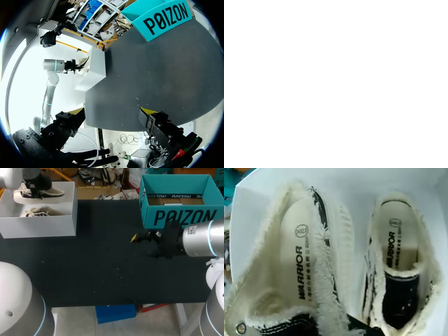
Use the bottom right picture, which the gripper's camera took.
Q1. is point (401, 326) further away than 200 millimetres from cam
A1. No.

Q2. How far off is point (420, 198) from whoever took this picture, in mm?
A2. 189 millimetres.

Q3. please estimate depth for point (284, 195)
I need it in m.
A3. 0.105 metres.

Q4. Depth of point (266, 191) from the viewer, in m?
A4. 0.184 metres.

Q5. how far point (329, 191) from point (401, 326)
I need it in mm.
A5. 228 millimetres.

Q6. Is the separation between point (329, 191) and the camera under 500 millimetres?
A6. Yes.

